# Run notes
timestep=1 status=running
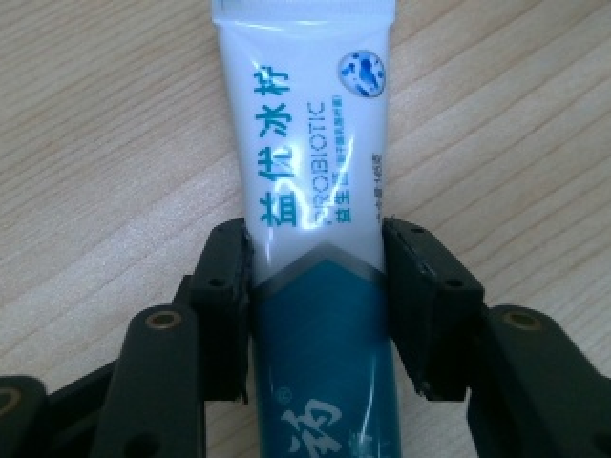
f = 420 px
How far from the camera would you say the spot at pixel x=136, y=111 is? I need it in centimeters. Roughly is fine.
11
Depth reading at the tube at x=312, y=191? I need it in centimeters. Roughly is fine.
8
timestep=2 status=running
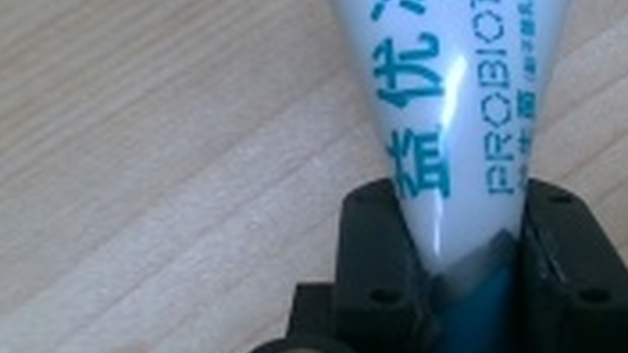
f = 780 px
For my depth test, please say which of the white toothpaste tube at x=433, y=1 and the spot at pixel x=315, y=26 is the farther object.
spot at pixel x=315, y=26
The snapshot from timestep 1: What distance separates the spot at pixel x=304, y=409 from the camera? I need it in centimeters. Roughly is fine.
8
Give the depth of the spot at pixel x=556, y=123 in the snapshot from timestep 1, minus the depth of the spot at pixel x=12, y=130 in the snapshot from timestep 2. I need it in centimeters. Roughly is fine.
-4
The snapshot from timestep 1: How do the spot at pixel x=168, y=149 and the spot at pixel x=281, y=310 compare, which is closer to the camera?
spot at pixel x=281, y=310
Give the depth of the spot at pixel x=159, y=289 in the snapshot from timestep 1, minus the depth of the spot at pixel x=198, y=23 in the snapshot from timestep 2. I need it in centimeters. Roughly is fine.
-4
